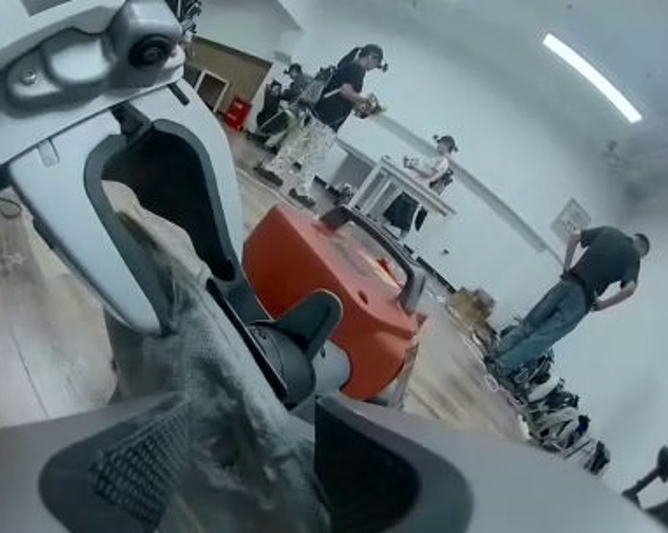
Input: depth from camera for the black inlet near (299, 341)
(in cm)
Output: 16.8 cm
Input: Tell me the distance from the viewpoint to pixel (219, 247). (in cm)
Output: 13.1 cm
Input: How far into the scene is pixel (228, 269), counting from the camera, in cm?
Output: 13.7 cm
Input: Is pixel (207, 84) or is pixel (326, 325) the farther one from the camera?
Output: Pixel (207, 84)
